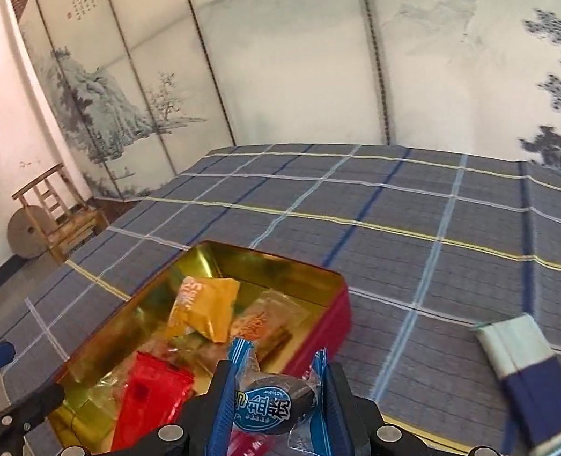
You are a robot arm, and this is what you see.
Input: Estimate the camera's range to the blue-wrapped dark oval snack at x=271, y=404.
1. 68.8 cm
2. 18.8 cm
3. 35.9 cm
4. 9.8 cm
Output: 4.
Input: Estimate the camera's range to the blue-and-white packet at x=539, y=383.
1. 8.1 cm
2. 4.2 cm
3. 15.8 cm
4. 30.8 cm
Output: 3.
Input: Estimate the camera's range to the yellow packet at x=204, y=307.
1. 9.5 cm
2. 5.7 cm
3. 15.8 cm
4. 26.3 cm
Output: 4.
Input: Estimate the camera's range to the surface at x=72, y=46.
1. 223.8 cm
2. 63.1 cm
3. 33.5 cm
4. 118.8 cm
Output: 4.
